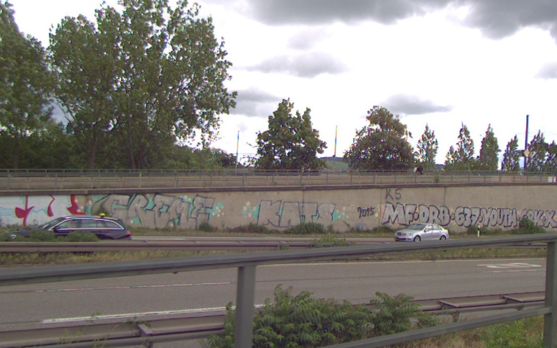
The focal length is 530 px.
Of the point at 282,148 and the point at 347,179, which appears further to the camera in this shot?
the point at 282,148

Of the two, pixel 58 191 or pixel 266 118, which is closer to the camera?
pixel 58 191

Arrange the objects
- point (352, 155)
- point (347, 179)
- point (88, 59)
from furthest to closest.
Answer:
point (352, 155)
point (347, 179)
point (88, 59)

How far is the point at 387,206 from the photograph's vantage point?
45.7 meters

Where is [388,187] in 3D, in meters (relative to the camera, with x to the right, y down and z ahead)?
(9.48, 1.14, 45.73)

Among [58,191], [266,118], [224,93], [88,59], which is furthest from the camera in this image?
[266,118]

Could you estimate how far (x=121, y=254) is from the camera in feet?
60.5

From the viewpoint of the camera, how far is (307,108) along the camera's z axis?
53767 mm

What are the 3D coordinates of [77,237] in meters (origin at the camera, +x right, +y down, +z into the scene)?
(-6.89, 2.07, 18.14)

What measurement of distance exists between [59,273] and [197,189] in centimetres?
2048

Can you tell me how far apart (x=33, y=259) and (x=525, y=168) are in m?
74.8

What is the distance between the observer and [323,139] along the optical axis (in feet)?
171

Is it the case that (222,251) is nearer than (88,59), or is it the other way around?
(222,251)

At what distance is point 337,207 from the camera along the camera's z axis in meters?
42.6

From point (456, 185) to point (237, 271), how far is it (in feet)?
124

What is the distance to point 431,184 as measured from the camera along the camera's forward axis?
4874cm

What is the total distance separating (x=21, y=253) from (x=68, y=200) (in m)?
15.1

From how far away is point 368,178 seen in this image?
5370 centimetres

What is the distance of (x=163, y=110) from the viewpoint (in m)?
47.5

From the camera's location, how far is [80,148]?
48649 mm

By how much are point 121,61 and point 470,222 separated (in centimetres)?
3475

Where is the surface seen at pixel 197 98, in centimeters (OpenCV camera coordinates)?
(-715, -646, 4736)

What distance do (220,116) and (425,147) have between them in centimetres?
2733
